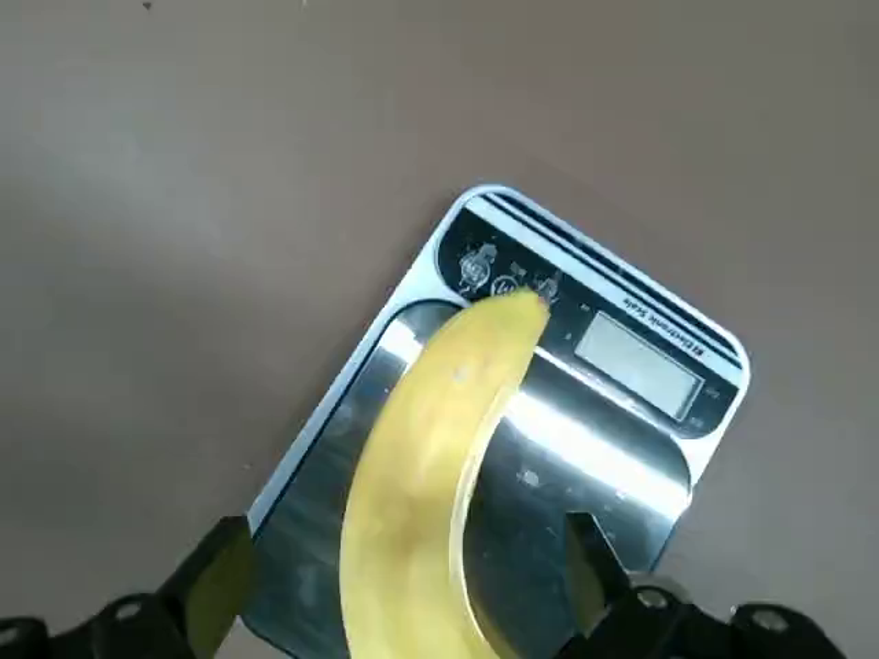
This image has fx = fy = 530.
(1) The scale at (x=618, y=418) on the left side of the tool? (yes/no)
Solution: no
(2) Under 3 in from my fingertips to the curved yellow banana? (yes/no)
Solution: yes
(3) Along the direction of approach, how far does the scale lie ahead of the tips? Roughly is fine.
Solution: 2 in
